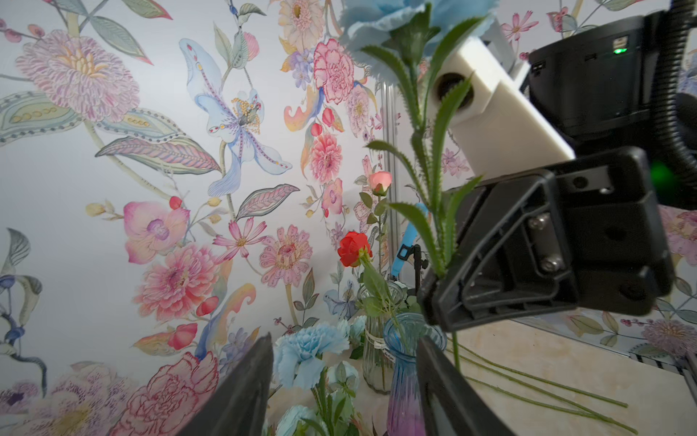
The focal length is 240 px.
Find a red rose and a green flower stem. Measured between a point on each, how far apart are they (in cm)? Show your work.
Red rose: at (354, 244), depth: about 51.1 cm
Green flower stem: at (594, 395), depth: about 49.1 cm
Gap across the image: about 55.9 cm
Depth gap = 51.1 - 49.1 = 2.0 cm
Straight-line distance = sqrt(gap across the image^2 + depth gap^2) = sqrt(55.9^2 + 2.0^2) = 55.9 cm
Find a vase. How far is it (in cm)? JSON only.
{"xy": [405, 415], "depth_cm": 41.2}
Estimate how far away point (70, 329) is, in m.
0.31
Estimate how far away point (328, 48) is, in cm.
62.2
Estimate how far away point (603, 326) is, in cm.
64.3
